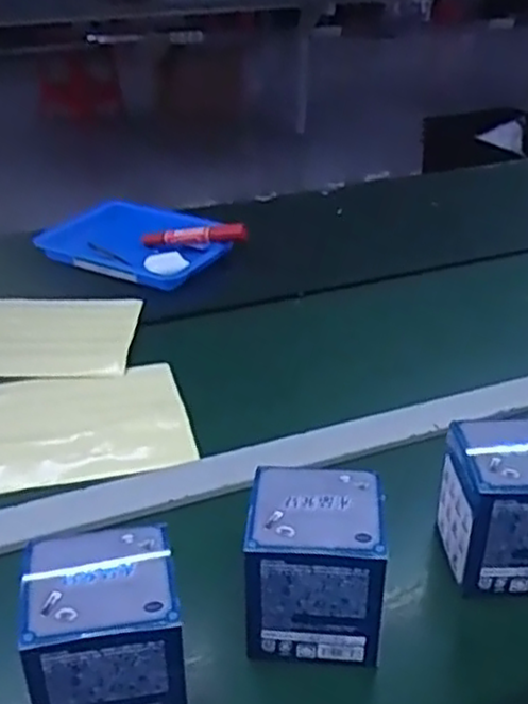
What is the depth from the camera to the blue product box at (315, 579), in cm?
49.4
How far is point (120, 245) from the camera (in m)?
1.02
